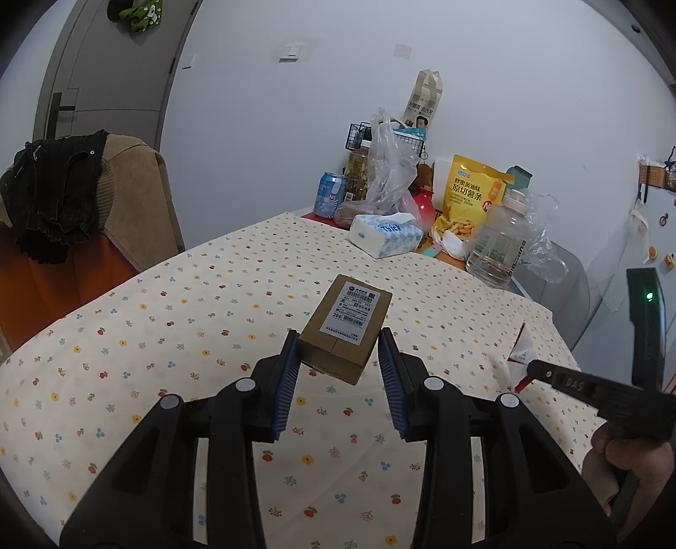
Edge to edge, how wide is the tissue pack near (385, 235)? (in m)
about 0.078 m
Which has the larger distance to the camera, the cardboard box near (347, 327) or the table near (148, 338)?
the table
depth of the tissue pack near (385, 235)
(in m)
about 0.463 m
